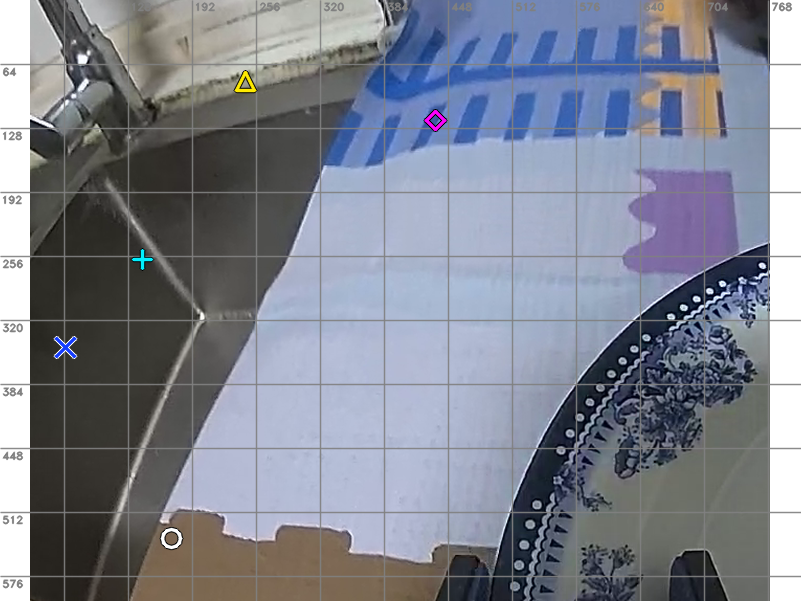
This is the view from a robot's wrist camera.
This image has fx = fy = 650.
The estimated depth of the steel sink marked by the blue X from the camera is 44.7 centimetres.
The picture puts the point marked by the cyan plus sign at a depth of 52.3 centimetres.
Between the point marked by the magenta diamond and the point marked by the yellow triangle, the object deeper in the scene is the point marked by the yellow triangle.
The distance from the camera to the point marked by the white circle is 19.3 centimetres.
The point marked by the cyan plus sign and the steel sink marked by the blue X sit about 10.7 centimetres from each other.
